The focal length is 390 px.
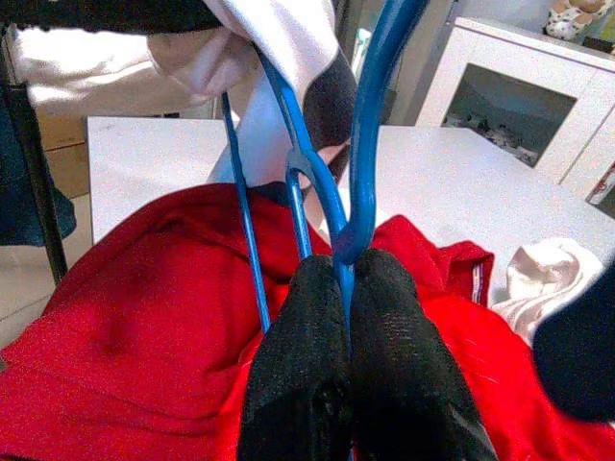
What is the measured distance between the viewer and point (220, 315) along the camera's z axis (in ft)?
0.652

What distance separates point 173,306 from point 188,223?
0.047 meters

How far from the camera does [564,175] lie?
0.908 meters

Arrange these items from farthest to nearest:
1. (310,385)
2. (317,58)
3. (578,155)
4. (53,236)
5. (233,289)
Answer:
1. (578,155)
2. (53,236)
3. (233,289)
4. (317,58)
5. (310,385)

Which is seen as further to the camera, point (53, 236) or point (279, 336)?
point (53, 236)

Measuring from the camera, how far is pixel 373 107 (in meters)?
0.063

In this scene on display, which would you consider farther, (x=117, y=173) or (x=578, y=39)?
(x=578, y=39)

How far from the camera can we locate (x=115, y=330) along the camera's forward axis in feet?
0.610

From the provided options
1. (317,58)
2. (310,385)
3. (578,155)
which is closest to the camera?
(310,385)

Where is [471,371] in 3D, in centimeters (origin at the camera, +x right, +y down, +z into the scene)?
(8.6, 7.5, 20.2)

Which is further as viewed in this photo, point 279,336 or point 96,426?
point 96,426

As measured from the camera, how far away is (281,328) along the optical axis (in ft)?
0.227

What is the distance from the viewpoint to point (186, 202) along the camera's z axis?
221mm

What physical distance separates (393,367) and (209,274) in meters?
0.163

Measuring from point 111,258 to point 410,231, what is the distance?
0.726 ft

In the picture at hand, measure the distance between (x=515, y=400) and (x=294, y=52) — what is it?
0.644 feet

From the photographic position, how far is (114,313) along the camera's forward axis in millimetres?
191

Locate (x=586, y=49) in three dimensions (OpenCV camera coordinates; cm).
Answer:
(68.4, -43.7, 94.7)

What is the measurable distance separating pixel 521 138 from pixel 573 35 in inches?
13.89

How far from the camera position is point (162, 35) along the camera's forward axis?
0.135 meters

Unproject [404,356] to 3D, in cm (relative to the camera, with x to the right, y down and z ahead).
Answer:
(1.5, 2.0, 6.2)

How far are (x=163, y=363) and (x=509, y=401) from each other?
17.2 centimetres

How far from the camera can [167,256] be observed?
8.28 inches
